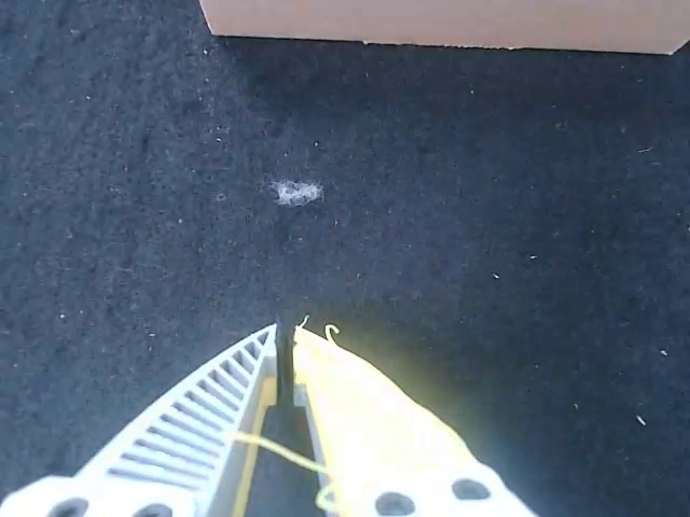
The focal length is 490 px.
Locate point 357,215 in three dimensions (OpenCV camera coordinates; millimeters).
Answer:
(8, -12, 159)

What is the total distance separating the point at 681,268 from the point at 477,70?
0.300 feet

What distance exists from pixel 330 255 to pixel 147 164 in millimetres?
67

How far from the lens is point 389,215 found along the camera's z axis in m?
0.16

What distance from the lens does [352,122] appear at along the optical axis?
166mm

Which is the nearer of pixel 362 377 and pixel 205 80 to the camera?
pixel 362 377

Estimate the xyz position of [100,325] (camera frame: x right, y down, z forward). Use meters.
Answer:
(-0.071, 0.023, 0.151)

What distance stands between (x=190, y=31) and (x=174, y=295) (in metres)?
0.09

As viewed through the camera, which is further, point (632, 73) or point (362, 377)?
point (632, 73)

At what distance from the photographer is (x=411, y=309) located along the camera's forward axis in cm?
15.3

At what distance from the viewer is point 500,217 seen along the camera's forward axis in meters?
0.16

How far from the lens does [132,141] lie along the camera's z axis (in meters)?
0.16

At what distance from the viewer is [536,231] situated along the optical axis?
15.9 centimetres

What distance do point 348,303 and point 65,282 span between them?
8.8 cm

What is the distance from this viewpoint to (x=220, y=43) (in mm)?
171

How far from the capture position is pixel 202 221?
15.8cm

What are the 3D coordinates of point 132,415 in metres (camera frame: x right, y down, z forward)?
(-0.055, 0.045, 0.135)

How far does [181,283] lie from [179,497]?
0.09 metres

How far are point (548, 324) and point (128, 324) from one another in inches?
5.06

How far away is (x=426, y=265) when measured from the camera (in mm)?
156
